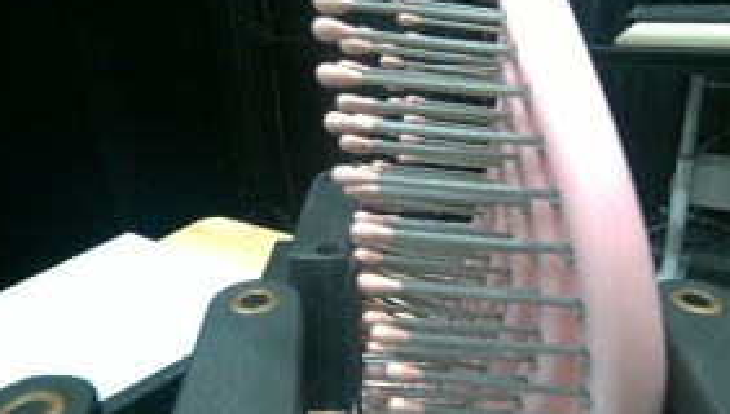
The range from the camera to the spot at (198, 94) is 138.5 cm.
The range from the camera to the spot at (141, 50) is 125.9 cm.
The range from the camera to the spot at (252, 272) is 49.8 cm.
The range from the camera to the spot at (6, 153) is 109.9 cm.
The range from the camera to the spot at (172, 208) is 140.5 cm.
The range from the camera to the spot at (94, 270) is 50.8 cm.
